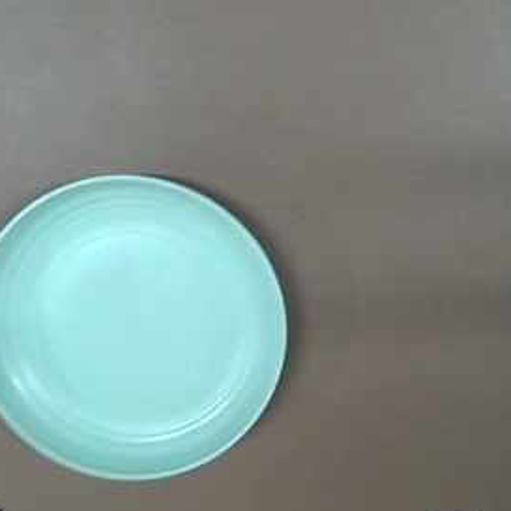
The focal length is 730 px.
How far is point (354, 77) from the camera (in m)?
0.456
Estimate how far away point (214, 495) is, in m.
0.512
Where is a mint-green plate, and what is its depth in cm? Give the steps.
Pixel: (130, 307)
Opposite edges: (127, 176), (127, 478)
Size in the image = 478 - 176 = 302 px
Physical size ≈ 19.7 cm
Distance from the camera = focal length * physical size / size in the image = 730 * 19.7 / 302 = 47.6 cm
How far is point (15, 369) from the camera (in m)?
0.478
